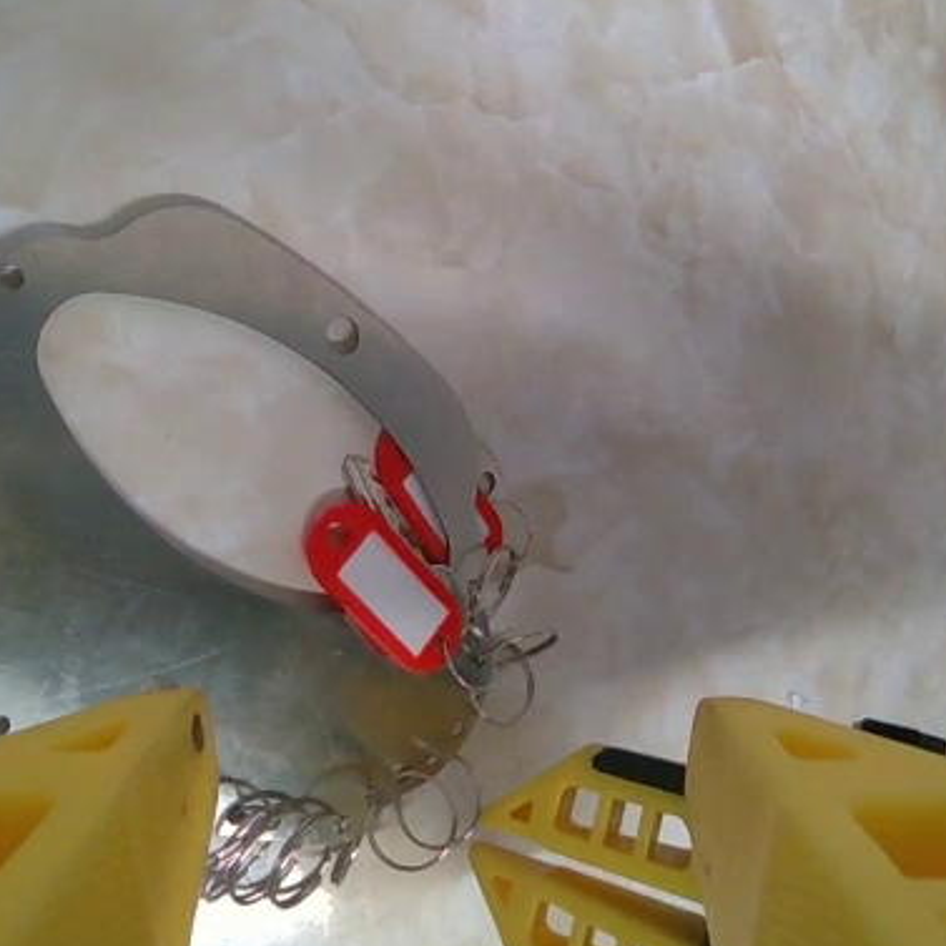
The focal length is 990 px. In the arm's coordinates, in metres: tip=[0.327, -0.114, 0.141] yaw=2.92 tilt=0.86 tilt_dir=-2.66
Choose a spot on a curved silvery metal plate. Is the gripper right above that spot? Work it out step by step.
Curved silvery metal plate: pixel (56, 593)
Spot straight below the gripper: (17, 585)
Gap right in the picture ≈ 0.008 m
Gap up in the picture ≈ -0.002 m
Picture right, in the arm's axes = (cos(yaw), sin(yaw)) = (cos(2.92), sin(2.92)) = (-0.976, 0.220)
Picture up, in the arm's axes = (-sin(yaw), cos(yaw)) = (-0.220, -0.976)
Move = gap right · picture right + gap up · picture up = 0.008 · (-0.976, 0.220) + (-0.002) · (-0.220, -0.976) = (-0.007, 0.004) m
New position = tip + move = (0.327, -0.114) + (-0.007, 0.004) = (0.320, -0.110) m
Distance to move = √((-0.007)² + 0.004²) = 0.008 m
Lined up (within 0.02 m)? 0.008 < 0.02, so yes
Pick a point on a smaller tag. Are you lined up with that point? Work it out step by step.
Smaller tag: pixel (370, 573)
Spot straight below the gripper: (17, 585)
Gap right in the picture ≈ 0.078 m
Gap up in the picture ≈ -0.003 m
Picture right, in the arm's axes = (cos(yaw), sin(yaw)) = (cos(2.92), sin(2.92)) = (-0.976, 0.220)
Picture up, in the arm's axes = (-sin(yaw), cos(yaw)) = (-0.220, -0.976)
Move = gap right · picture right + gap up · picture up = 0.078 · (-0.976, 0.220) + (-0.003) · (-0.220, -0.976) = (-0.075, 0.020) m
New position = tip + move = (0.327, -0.114) + (-0.075, 0.020) = (0.252, -0.094) m
Distance to move = √((-0.075)² + 0.020²) = 0.078 m
Lined up (within 0.02 m)? 0.078 ≥ 0.02, so no
